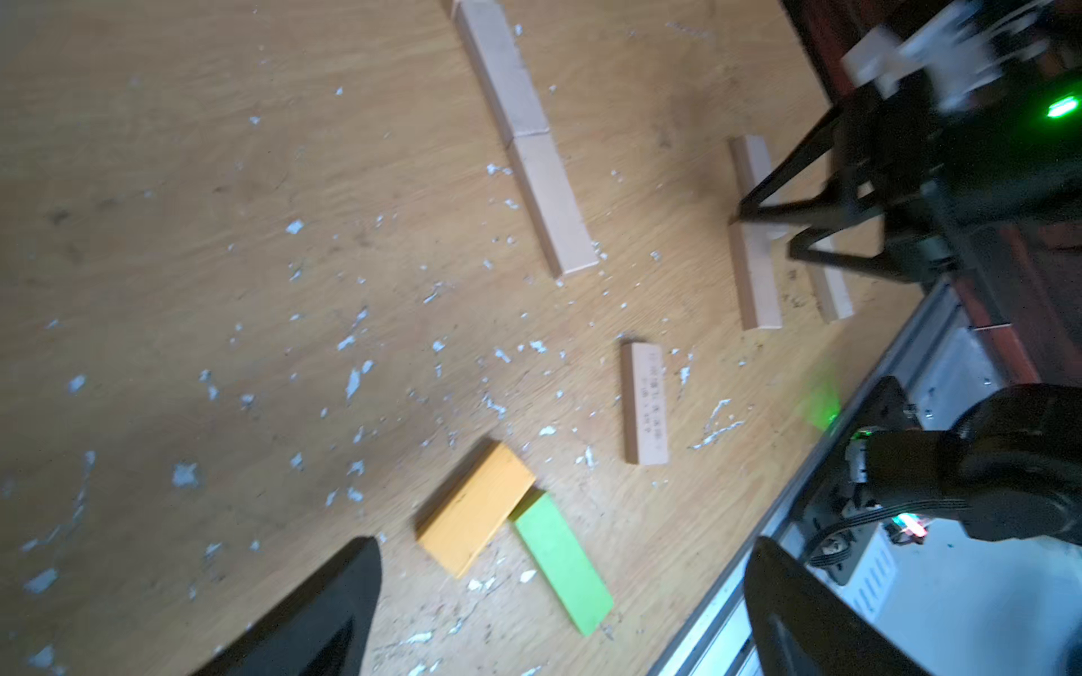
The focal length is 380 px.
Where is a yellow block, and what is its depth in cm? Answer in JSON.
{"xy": [460, 529], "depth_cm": 19.1}
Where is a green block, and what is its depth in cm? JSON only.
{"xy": [576, 583], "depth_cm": 21.4}
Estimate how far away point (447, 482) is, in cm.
20.6
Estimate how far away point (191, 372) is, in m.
0.169
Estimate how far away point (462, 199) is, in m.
0.236
